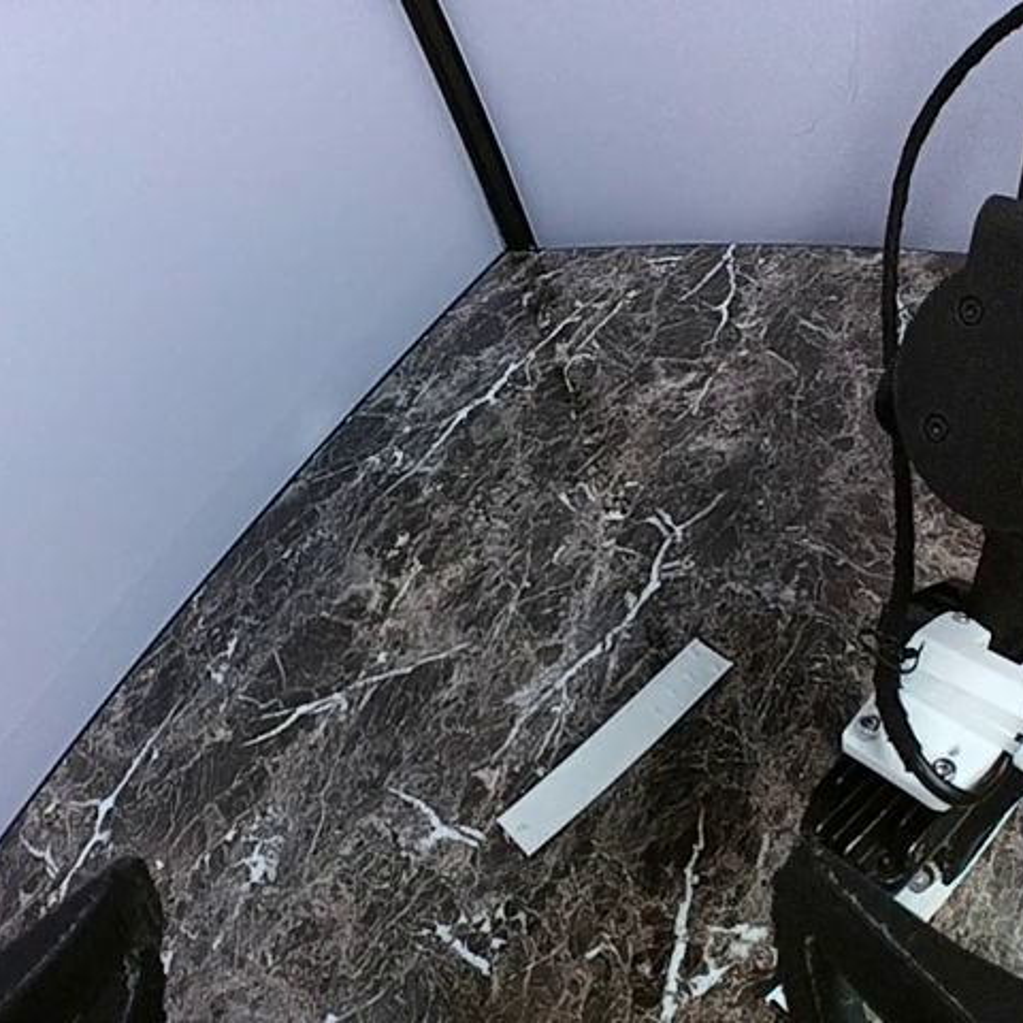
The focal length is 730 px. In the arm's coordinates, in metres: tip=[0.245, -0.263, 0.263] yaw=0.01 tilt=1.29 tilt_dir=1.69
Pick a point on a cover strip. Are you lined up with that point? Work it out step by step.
Cover strip: pixel (616, 747)
Where the gripper would land, going straight down: below the picture
Gap right in the picture ≈ -0.007 m
Gap up in the picture ≈ 0.163 m
Picture right, in the arm's axes = (cos(yaw), sin(yaw)) = (cos(0.01), sin(0.01)) = (1.000, 0.010)
Picture up, in the arm's axes = (-sin(yaw), cos(yaw)) = (-0.010, 1.000)
Move = gap right × picture right + gap up × picture up = -0.007 × (1.000, 0.010) + 0.163 × (-0.010, 1.000) = (-0.009, 0.163) m
Target = tip + move = (0.245, -0.263) + (-0.009, 0.163) = (0.236, -0.100) m
Distance to move = √((-0.009)² + 0.163²) = 0.163 m
Lined up (within 0.02 m)? 0.163 ≥ 0.02, so no
